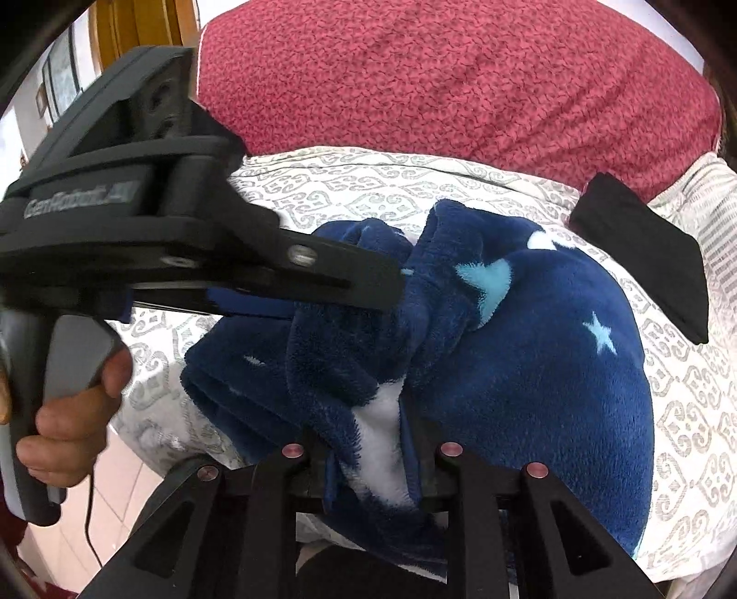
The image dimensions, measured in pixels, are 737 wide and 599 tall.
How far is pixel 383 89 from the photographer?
0.376 m

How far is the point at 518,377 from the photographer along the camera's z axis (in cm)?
10.1

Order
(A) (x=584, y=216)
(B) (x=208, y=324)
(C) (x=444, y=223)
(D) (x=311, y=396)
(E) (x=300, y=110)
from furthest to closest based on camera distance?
(E) (x=300, y=110) > (A) (x=584, y=216) > (B) (x=208, y=324) > (C) (x=444, y=223) > (D) (x=311, y=396)

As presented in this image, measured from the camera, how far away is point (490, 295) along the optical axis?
12.3 cm

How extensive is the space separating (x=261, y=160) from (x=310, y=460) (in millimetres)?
632

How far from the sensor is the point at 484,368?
0.353 ft

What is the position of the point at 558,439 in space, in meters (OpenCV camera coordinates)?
(0.071, 0.045, 0.083)

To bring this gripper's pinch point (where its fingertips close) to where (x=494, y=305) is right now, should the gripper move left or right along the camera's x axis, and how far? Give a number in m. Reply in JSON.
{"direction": "right", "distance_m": 0.057}

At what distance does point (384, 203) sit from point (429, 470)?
0.336m

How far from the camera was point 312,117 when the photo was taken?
0.448m

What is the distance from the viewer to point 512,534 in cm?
5.3

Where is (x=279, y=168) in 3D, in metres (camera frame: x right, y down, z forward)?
(-0.169, -0.289, 0.460)

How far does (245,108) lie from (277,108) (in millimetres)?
89

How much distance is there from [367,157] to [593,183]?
0.392 meters

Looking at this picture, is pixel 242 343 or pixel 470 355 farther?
pixel 242 343

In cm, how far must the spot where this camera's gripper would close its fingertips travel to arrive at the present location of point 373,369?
3.7

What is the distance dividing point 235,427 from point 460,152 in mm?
520

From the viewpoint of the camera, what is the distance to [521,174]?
38.8 cm

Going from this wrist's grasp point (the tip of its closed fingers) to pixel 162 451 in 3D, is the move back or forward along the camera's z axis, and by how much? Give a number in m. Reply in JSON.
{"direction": "forward", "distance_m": 0.039}

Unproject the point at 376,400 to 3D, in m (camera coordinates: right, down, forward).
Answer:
(0.002, 0.027, 0.096)

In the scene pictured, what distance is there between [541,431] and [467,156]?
0.485 meters

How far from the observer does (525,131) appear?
35.0cm

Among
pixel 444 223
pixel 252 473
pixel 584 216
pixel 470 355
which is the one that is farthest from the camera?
pixel 584 216

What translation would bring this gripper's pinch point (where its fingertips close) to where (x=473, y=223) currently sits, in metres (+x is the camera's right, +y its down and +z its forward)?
(0.056, -0.090, 0.012)

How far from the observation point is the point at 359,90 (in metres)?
0.385

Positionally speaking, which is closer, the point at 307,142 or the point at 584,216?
the point at 584,216

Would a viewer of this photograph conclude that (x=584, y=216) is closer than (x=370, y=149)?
Yes
